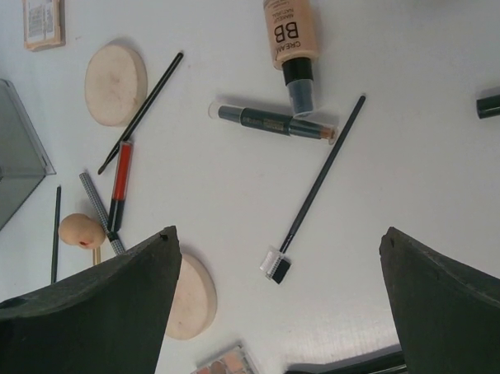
Question: Must the end effector translate rightward to align with the thin black brush at x=387, y=366?
A: Yes
B: No
Answer: A

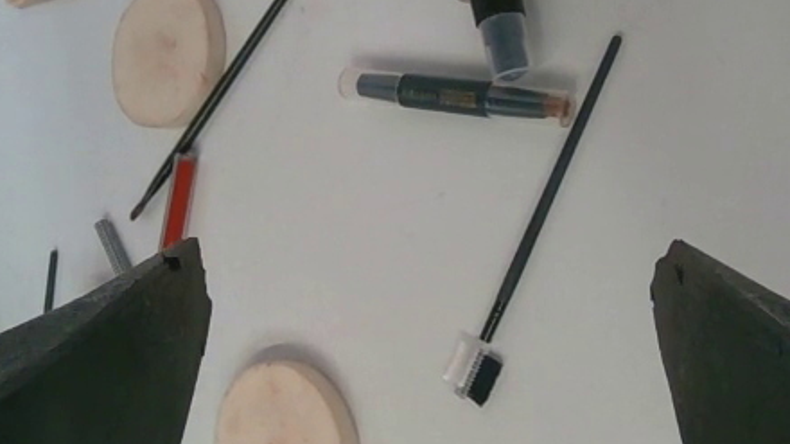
Question: Must the end effector translate rightward to align with the thin black brush at x=473, y=372?
A: Yes
B: No
Answer: A

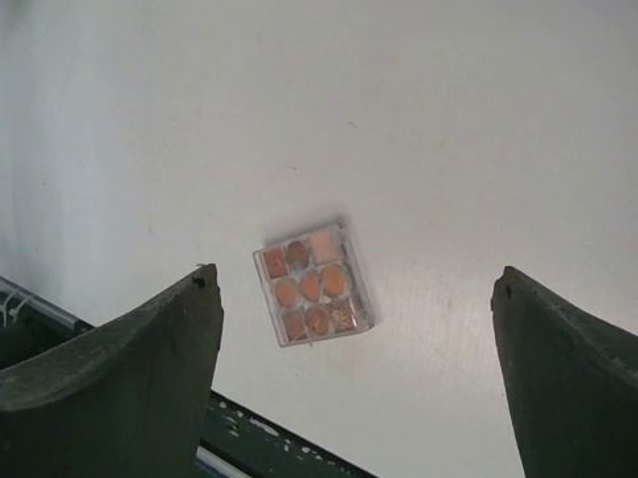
Question: Must the end effector translate rightward to align with the small eyeshadow palette?
A: Yes
B: No
Answer: B

